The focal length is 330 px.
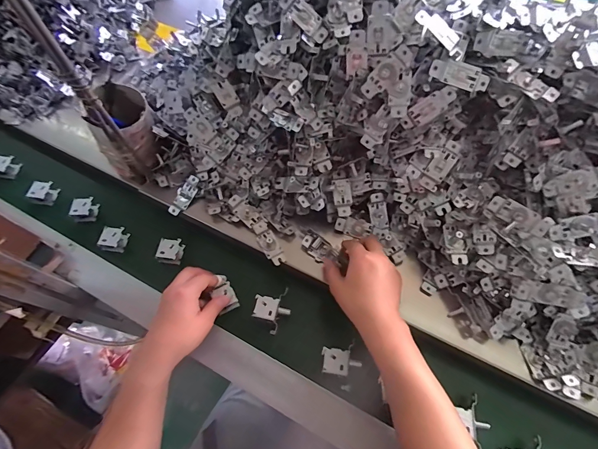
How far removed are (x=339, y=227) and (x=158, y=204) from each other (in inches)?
12.95

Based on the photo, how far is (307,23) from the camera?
38.5 cm

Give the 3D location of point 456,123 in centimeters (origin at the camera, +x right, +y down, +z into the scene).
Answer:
(19.5, -12.6, 41.4)

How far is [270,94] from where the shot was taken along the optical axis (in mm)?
412

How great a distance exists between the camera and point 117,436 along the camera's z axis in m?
0.364

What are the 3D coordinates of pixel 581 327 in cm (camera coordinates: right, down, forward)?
(33.2, 12.1, 39.2)

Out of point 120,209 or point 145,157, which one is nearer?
point 145,157

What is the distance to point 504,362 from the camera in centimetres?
40.9

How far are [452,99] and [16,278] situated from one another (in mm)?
541

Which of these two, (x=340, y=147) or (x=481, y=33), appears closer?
(x=481, y=33)

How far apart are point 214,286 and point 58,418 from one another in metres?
0.855

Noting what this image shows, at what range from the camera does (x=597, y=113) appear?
0.352m

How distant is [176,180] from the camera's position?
51.0 centimetres

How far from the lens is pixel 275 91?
1.345 ft

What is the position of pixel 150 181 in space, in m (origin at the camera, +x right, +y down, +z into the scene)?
(-0.228, -0.066, 0.511)

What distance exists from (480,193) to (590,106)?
0.137 m

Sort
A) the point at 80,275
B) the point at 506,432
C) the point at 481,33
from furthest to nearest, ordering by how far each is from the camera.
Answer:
1. the point at 80,275
2. the point at 506,432
3. the point at 481,33

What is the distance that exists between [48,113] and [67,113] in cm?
3.0

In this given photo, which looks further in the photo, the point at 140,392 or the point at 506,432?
the point at 506,432

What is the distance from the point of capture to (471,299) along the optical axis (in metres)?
0.423

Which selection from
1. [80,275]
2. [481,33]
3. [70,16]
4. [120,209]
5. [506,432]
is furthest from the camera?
[70,16]

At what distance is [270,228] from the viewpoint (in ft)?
1.567

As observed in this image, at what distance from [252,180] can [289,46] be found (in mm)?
179
